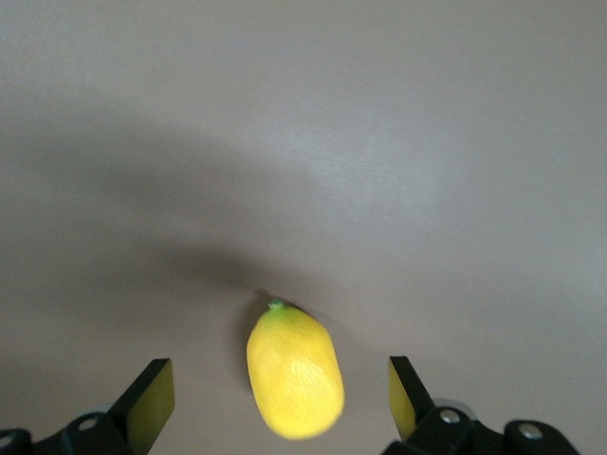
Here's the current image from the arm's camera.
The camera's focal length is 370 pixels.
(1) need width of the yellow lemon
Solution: It's about 5.5 cm across.
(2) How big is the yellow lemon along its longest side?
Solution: close to 8.6 cm
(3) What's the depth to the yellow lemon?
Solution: About 21.6 cm from the camera.
